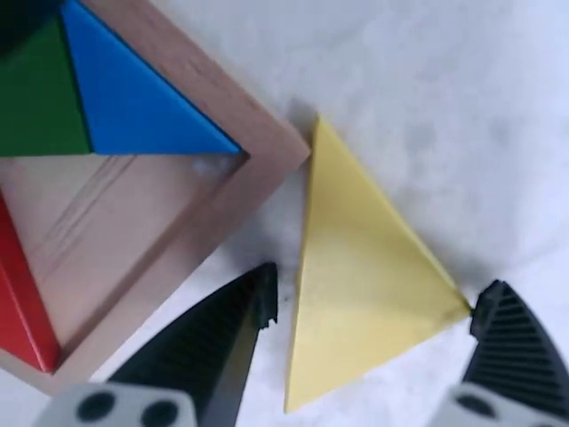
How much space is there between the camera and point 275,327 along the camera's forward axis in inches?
5.67

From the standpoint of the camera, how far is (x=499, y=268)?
0.13m

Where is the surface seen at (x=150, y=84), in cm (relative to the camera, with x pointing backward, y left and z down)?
(-9.8, 3.1, -3.0)

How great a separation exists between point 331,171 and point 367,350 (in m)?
0.07

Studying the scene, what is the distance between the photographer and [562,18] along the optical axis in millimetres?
106

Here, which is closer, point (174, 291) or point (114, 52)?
point (114, 52)

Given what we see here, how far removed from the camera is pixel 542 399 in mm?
76

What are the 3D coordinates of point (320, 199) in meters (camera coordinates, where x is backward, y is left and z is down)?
(-0.116, -0.012, -0.002)

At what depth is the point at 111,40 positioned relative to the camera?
0.09 metres

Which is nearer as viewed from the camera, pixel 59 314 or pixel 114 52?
pixel 114 52

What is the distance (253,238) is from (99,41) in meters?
0.07

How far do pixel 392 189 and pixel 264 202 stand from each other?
0.04 m

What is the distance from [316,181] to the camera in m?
0.11

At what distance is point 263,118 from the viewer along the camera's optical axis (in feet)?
0.34

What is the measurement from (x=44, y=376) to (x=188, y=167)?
9.4 cm

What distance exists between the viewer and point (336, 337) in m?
0.14

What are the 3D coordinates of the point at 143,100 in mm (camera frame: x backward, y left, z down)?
(-100, 33, -26)

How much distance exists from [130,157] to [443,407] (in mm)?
95

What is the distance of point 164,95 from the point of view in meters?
0.10

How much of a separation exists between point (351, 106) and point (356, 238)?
3.9cm
